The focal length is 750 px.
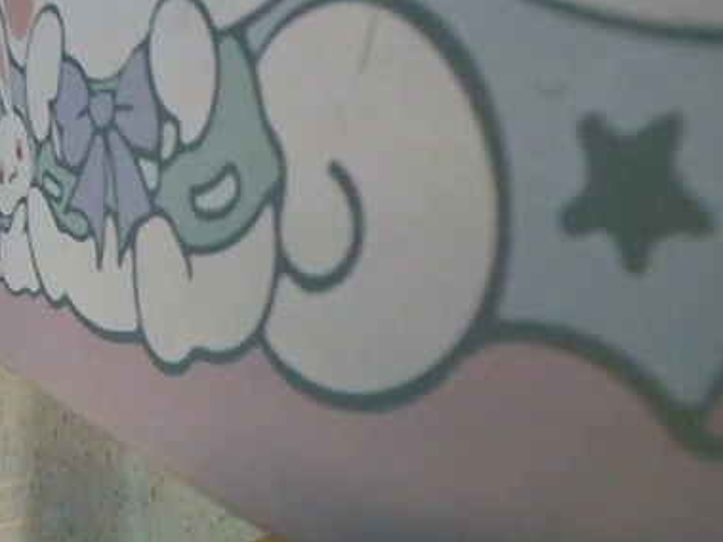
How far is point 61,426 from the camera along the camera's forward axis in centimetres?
29.0

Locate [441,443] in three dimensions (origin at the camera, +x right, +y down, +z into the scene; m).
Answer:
(0.006, 0.014, 0.060)

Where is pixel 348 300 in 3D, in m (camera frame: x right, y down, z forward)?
(-0.001, 0.003, 0.066)

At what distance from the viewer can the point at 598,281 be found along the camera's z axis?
0.161 ft

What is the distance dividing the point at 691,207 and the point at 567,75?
0.01 meters

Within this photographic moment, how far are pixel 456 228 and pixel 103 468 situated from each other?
23.7cm

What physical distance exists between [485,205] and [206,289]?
39mm

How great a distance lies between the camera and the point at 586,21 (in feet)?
0.16

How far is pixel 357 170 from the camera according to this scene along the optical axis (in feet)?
0.21

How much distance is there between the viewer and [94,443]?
0.27 m

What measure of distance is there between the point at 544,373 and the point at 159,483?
0.20 m

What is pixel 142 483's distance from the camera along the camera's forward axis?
237mm

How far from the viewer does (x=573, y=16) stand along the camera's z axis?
0.161 ft

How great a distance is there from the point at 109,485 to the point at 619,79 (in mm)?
248

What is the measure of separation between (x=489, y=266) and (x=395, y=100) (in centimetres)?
1.6

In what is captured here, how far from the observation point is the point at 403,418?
6.3cm

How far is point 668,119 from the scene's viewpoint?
0.04m

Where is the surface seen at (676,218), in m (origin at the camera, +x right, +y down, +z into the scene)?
(0.019, -0.003, 0.045)
